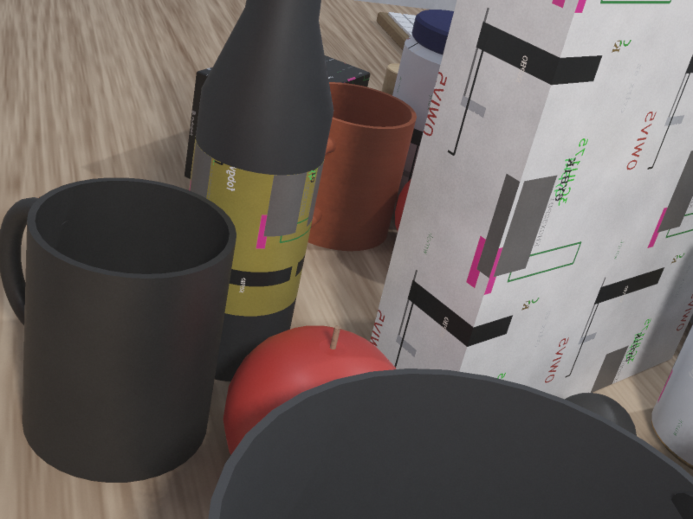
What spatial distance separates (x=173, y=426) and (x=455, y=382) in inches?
4.87

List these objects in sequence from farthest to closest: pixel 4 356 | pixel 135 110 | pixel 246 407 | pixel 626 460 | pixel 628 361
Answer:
pixel 135 110
pixel 628 361
pixel 4 356
pixel 246 407
pixel 626 460

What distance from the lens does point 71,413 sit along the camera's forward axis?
1.179 feet

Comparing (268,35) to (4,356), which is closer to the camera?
(268,35)

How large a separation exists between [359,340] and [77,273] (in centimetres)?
11.8

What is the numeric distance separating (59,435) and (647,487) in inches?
8.97

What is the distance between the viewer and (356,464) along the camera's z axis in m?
0.33

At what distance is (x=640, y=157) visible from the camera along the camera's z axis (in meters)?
0.40

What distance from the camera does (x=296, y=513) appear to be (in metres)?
0.33

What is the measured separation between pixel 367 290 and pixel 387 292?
0.402 ft

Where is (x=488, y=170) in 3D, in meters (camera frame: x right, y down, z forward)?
(0.057, -0.036, 0.365)

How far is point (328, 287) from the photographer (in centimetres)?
54.4

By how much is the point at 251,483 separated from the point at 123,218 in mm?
159

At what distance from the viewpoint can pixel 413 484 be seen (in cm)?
34.9

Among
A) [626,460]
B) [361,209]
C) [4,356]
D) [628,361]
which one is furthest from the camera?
[361,209]

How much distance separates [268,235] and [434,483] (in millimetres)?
134

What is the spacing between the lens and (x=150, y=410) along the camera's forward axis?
0.36 m

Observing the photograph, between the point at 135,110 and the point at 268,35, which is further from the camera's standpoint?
the point at 135,110

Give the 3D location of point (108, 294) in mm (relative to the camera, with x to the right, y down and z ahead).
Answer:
(-87, 13, 330)

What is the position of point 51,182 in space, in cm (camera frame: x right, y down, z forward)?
(-19.2, -5.0, 58.9)

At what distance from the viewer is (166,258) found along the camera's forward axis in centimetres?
41.1

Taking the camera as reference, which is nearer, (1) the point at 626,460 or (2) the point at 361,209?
(1) the point at 626,460

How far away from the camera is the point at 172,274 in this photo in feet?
1.10
